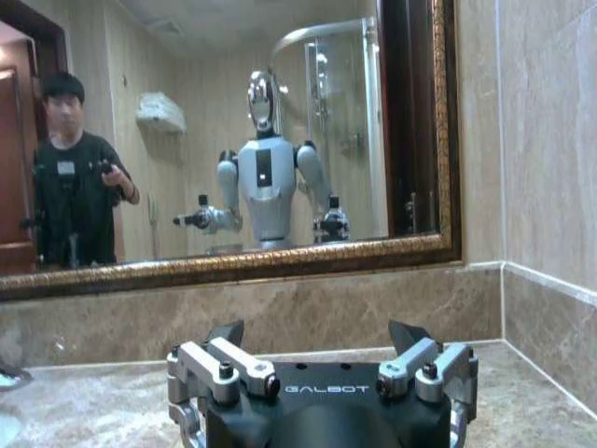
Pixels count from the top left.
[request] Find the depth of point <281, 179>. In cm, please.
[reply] 151 cm
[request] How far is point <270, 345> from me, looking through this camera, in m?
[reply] 0.68 m
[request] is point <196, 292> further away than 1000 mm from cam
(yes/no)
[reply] no
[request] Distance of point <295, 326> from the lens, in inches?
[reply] 27 in
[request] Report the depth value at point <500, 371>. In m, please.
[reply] 0.54 m
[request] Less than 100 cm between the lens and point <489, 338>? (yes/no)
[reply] yes
